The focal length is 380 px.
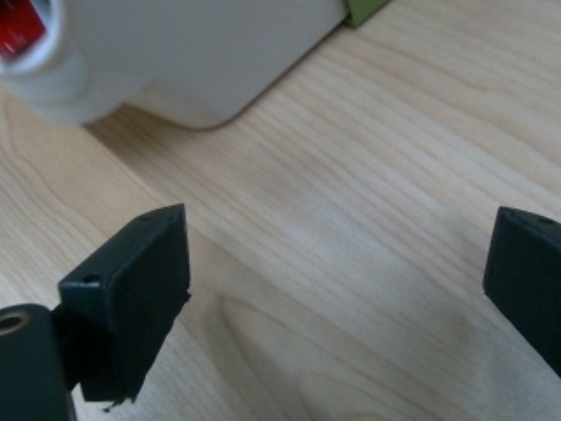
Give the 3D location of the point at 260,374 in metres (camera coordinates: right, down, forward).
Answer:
(-0.005, 0.044, 0.102)

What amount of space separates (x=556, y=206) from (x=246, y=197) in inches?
4.08

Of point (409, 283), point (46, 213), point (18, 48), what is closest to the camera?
point (18, 48)

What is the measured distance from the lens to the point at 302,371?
0.10 meters

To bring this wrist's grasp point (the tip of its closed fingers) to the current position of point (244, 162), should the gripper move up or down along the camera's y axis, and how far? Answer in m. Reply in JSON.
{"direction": "up", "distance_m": 0.024}

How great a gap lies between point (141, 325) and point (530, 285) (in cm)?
7.9

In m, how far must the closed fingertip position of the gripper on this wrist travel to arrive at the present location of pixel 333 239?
0.01

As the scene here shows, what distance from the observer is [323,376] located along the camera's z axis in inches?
3.99

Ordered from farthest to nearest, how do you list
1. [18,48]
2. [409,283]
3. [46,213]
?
[46,213] > [409,283] > [18,48]

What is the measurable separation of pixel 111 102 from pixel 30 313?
2.27 inches

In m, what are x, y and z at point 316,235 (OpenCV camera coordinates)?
(0.012, 0.008, 0.122)

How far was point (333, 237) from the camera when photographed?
0.12 metres

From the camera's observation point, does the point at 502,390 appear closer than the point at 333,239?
Yes

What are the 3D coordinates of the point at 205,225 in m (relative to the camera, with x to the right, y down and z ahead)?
(-0.024, 0.005, 0.127)

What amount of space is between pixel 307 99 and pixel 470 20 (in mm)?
92

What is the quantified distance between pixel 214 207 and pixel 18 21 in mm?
70

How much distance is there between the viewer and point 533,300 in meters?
0.08

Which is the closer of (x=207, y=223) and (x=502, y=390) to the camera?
(x=502, y=390)

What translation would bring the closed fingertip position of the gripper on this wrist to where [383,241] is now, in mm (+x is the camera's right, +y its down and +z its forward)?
(18, 3, 8)

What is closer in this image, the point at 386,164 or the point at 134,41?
the point at 134,41

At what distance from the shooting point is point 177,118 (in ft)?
0.43

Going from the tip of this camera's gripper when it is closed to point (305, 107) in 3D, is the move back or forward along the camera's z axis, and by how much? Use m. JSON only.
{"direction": "forward", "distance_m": 0.039}

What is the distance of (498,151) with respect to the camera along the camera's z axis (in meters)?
0.13

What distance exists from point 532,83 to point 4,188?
20.6 cm

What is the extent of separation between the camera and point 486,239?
0.12 meters

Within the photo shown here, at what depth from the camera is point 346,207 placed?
12.6 centimetres

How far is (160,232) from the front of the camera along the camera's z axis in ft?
0.27
